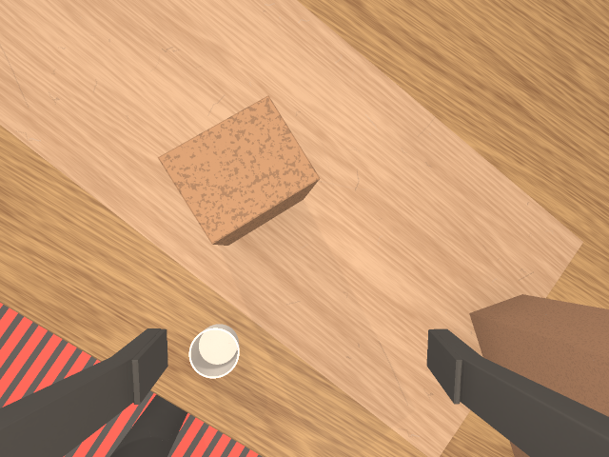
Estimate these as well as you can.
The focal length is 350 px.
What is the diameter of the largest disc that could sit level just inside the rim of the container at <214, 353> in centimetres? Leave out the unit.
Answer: 3.4
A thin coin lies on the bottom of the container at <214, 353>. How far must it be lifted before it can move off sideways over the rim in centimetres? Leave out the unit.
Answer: 2.2
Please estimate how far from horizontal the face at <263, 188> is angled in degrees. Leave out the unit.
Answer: 0
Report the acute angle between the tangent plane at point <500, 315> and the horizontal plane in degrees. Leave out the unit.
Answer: 90
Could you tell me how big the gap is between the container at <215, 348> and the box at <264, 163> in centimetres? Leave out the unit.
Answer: 6.1
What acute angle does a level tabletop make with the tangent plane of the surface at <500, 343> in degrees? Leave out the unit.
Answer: 90
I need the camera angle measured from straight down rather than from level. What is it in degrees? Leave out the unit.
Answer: 7
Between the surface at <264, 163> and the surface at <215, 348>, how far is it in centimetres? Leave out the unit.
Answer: 16.2
